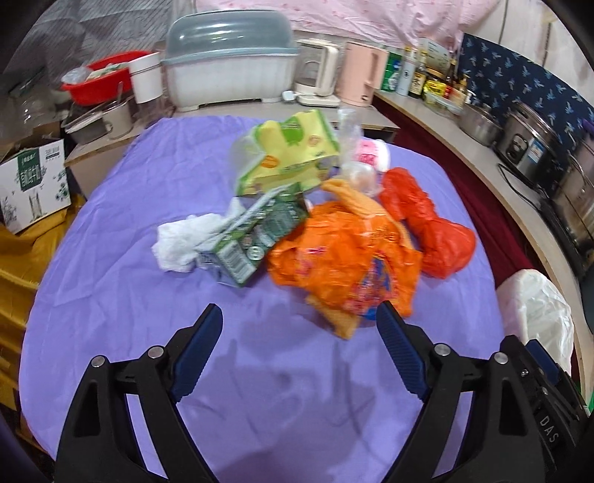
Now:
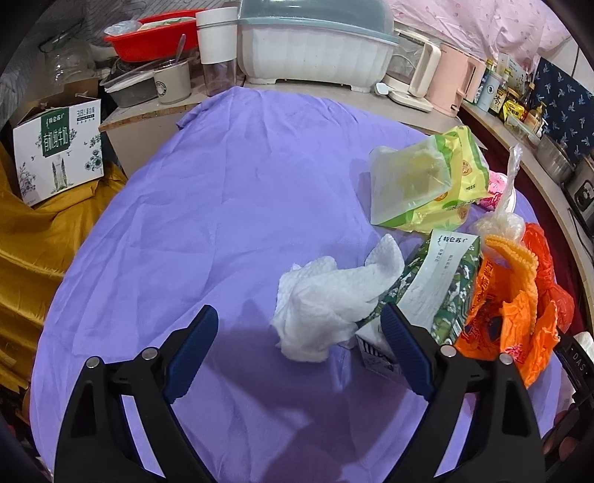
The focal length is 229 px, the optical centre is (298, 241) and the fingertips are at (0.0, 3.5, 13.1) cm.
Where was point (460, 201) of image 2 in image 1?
[304, 164]
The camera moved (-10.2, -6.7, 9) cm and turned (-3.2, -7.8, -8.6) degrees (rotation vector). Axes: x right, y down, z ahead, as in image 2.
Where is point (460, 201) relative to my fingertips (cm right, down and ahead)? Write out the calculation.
Same point in image 1: (304, 164)
Lens distortion: too large to triangulate
Depth ≈ 17.0 cm
Right of the camera ≈ 15.0 cm
Down from the camera ≈ -3.7 cm
Offset = (right, down, depth) - fingertips = (15.0, -3.7, 17.0) - (0.0, 3.5, 13.1) = (15.0, -7.2, 3.9) cm
Between the fingers? no
